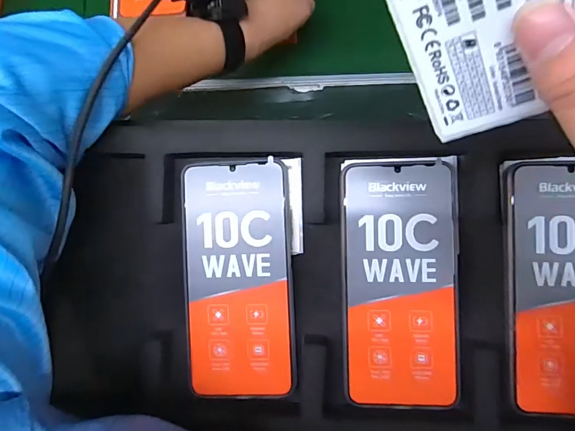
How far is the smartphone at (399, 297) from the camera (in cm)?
27.4
